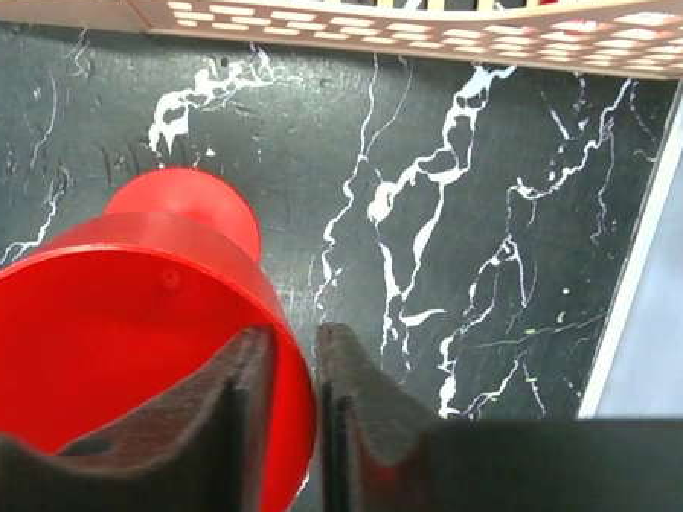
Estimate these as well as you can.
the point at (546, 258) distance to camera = 0.319 meters
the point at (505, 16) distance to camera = 0.175 meters
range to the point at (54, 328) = 0.161 meters
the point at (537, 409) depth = 0.342 meters
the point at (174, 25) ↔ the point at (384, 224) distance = 0.132 meters
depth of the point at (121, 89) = 0.260 meters
